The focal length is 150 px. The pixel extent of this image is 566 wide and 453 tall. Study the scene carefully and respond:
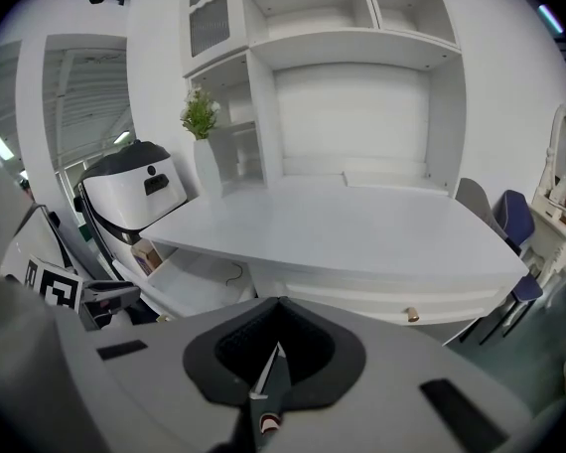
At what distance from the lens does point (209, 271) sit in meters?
0.475

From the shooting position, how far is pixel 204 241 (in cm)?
28.2

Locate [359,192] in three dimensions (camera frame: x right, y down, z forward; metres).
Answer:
(0.242, -0.107, 0.436)

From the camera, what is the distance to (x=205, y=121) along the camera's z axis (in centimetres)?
37.4

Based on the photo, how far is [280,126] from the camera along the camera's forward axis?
627mm

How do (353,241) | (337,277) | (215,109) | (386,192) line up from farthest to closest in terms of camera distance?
1. (386,192)
2. (215,109)
3. (353,241)
4. (337,277)

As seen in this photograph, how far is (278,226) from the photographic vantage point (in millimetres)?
304

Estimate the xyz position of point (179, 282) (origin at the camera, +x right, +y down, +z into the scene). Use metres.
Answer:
(-0.354, 0.193, 0.434)

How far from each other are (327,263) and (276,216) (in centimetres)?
17.9

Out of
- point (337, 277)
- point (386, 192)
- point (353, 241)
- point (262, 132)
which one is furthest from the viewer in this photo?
point (262, 132)

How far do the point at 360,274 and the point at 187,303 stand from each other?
18.16 inches

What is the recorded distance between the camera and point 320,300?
0.820ft

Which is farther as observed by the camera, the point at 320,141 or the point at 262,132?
the point at 320,141

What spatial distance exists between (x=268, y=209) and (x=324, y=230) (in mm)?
168

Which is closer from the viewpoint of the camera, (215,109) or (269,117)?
(215,109)

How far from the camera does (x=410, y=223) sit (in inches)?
10.44

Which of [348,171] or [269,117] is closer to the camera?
[269,117]

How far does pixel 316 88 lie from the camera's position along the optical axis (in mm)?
504

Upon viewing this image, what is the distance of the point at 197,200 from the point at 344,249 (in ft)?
1.824

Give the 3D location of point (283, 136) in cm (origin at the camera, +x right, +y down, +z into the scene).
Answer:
(0.4, -42.7, 64.9)

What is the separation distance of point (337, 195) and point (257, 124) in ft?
1.149

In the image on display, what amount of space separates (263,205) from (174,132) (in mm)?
965

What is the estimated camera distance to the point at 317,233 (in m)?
0.270
